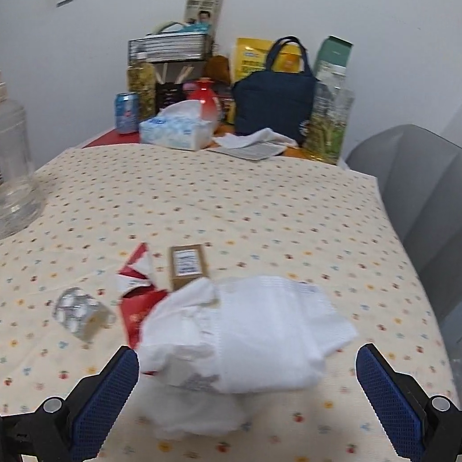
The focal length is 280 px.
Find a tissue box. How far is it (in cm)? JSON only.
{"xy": [185, 133], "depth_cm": 48.3}
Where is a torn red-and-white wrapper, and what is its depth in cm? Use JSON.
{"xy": [140, 294], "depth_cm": 20.8}
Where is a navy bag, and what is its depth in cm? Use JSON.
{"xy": [269, 99], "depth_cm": 55.6}
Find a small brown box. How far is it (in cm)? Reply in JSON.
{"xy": [187, 264], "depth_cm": 22.9}
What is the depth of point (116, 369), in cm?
8.8
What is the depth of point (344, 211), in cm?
40.2
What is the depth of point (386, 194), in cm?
65.4
